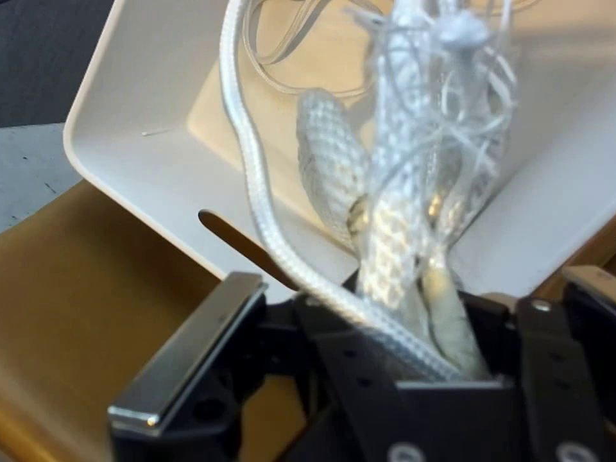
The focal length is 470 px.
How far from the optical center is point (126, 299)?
33.7 cm

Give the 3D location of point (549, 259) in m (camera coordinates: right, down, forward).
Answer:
(0.131, 0.015, 0.259)

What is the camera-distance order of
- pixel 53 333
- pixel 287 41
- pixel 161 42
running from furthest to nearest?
pixel 287 41, pixel 161 42, pixel 53 333

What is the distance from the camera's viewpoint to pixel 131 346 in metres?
0.313

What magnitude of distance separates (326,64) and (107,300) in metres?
0.257

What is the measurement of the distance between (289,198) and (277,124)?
0.223ft

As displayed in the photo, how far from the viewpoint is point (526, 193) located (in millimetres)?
340

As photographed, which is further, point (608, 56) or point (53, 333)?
point (608, 56)

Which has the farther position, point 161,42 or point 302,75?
point 302,75

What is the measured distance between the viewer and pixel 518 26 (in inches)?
14.01

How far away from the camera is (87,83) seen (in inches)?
11.80

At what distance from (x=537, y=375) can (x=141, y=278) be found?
31.6cm

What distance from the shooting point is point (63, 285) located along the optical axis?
1.042ft

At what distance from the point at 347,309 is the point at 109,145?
285 mm

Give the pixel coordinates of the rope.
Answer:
(395,212)

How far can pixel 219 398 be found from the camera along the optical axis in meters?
0.095

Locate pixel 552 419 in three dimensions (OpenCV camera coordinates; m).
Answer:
(0.040, 0.031, 0.079)

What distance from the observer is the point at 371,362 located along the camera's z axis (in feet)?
0.316
